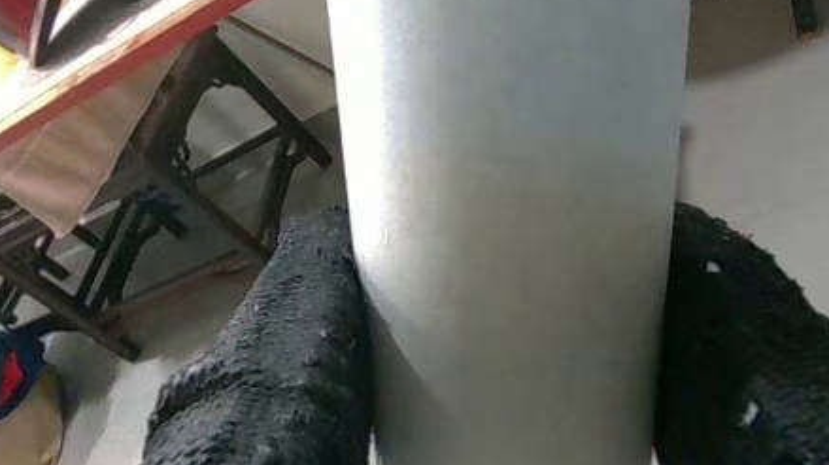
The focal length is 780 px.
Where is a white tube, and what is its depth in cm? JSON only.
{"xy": [507, 171], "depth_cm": 6.4}
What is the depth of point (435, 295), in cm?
7.0
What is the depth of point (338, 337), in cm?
7.1
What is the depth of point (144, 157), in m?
1.244
